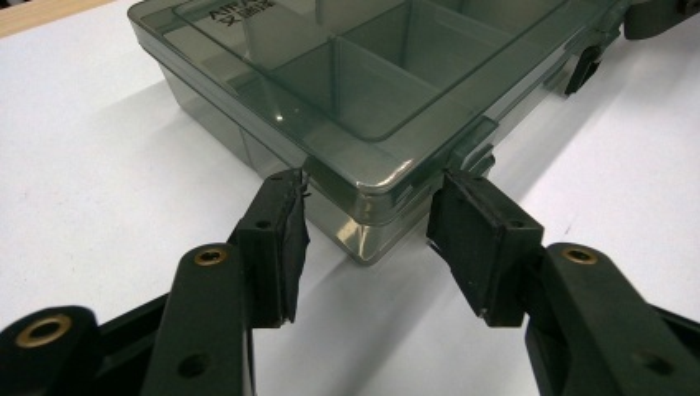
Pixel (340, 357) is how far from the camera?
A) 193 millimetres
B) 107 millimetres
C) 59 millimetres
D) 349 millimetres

B

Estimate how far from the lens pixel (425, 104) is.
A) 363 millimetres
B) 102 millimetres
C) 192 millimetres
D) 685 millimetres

B

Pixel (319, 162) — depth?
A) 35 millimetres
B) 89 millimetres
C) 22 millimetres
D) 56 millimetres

B

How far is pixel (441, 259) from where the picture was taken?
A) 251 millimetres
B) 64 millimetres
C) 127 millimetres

C

